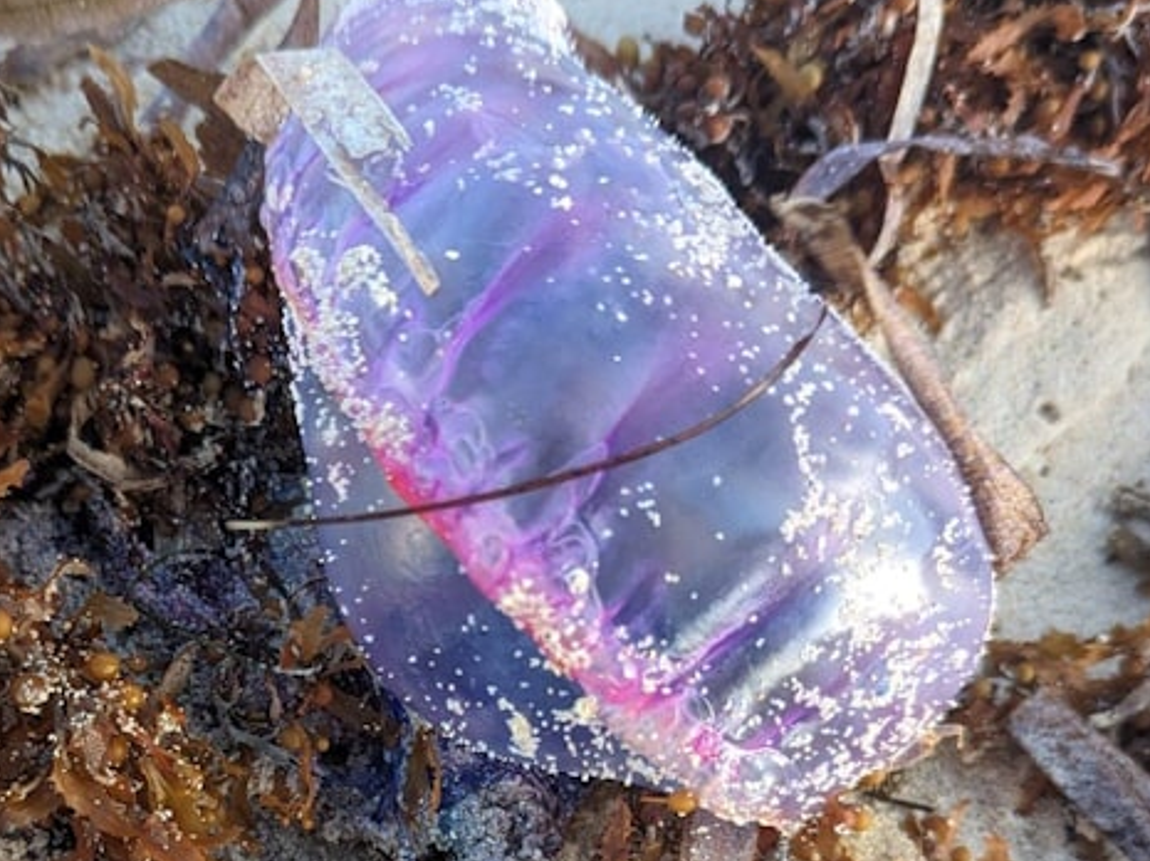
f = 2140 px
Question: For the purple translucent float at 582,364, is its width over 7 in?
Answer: No

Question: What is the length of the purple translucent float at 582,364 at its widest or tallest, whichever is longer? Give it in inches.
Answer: 5.1

